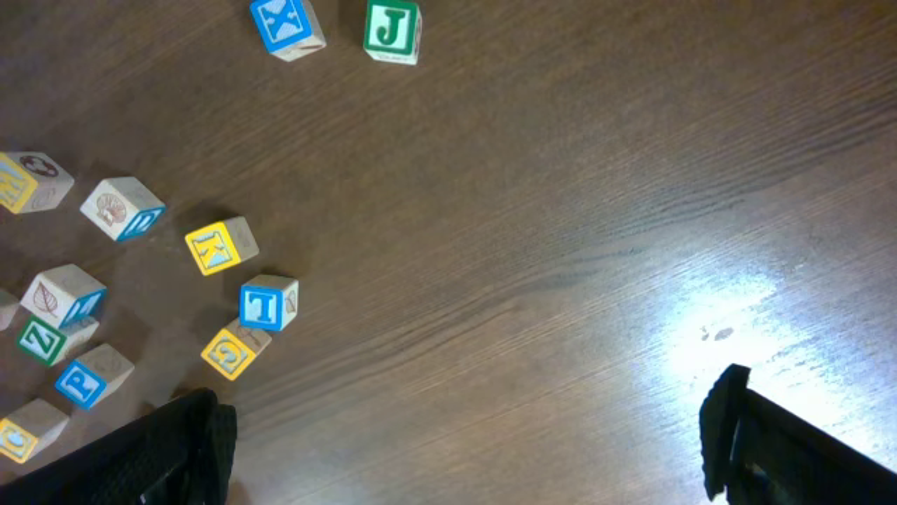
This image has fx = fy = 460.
For alignment with the green-lettered block at (394, 28), how much vertical motion in the tool frame does the gripper need?
A) up 80 mm
B) down 80 mm
A
lateral delta fingertips to the wooden block at (63, 295)
A) right 272 mm
B) left 272 mm
B
Do we move right or left to line up with the green-lettered block at (394, 28)?
A) left
B) right
A
